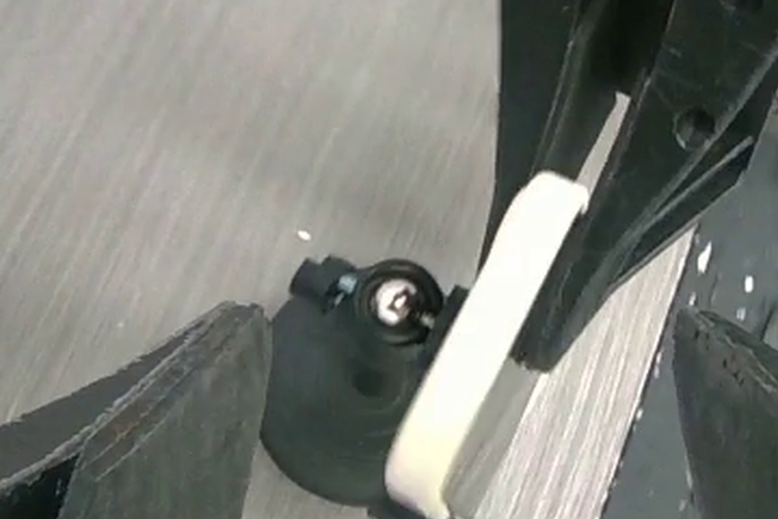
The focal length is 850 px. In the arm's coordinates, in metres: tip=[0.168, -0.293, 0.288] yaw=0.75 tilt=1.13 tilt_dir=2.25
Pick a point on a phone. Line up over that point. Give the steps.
Phone: at (483, 344)
Going straight down, the gripper lands at: (455, 336)
Offset right in the picture ≈ 0.005 m
Offset up in the picture ≈ -0.002 m
Picture right, in the arm's axes = (cos(yaw), sin(yaw)) = (cos(0.75), sin(0.75)) = (0.732, 0.682)
Picture up, in the arm's axes = (-sin(yaw), cos(yaw)) = (-0.682, 0.732)
Move = offset right × picture right + offset up × picture up = 0.005 × (0.732, 0.682) + (-0.002) × (-0.682, 0.732) = (0.005, 0.002) m
Goal = tip + move = (0.168, -0.293) + (0.005, 0.002) = (0.173, -0.291) m
Length of the move = √(0.005² + 0.002²) = 0.005 m
Lined up already (within 0.02 m)? 0.005 < 0.02, so yes
